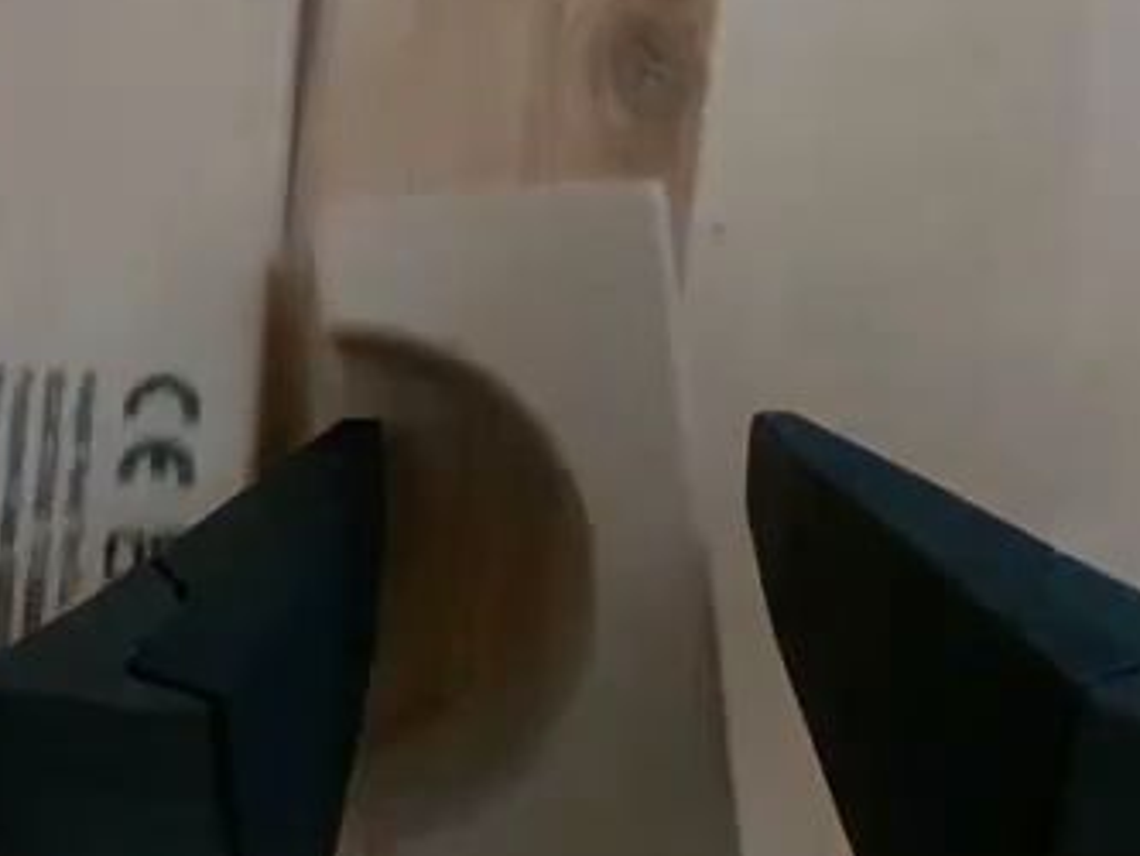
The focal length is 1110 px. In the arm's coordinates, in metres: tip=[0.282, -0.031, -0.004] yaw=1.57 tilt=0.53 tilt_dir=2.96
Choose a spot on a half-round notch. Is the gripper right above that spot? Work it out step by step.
Half-round notch: at (480, 532)
Spot straight below the gripper: (565, 469)
Error right in the picture: about -0.008 m
Error up in the picture: about -0.006 m
Picture right, in the arm's axes = (cos(yaw), sin(yaw)) = (cos(1.57), sin(1.57)) = (0.001, 1.000)
Picture up, in the arm's axes = (-sin(yaw), cos(yaw)) = (-1.000, 0.001)
Move = error right * picture right + error up * picture up = -0.008 * (0.001, 1.000) + (-0.006) * (-1.000, 0.001) = (0.006, -0.008) m
Target = tip + move = (0.282, -0.031) + (0.006, -0.008) = (0.288, -0.039) m
Distance to move = sqrt(0.006^2 + (-0.008)^2) = 0.010 m
Lined up (within 0.02 m)? 0.010 < 0.02, so yes
